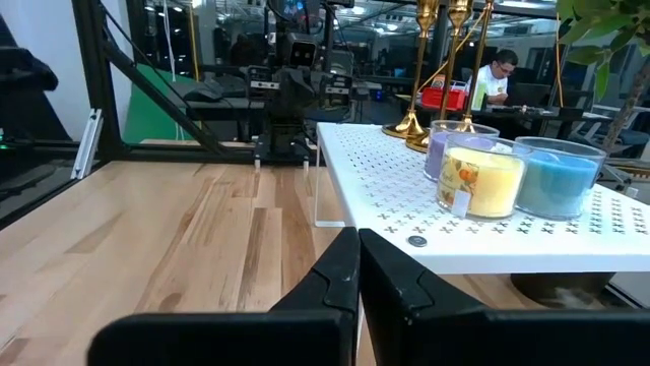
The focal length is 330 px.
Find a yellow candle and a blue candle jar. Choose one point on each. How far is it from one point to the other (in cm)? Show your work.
Yellow candle: pixel (481, 173), depth ≈ 18.8 cm
Blue candle jar: pixel (565, 163), depth ≈ 19.9 cm
Offset across the image ≈ 5.7 cm
Depth offset = 19.9 − 18.8 = 1.1 cm
Straight-line distance = √(offset across the image² + depth offset²) = √(5.7² + 1.1²) = 5.8 cm
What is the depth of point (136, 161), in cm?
71.5
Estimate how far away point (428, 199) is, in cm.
22.5
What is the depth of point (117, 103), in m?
0.689
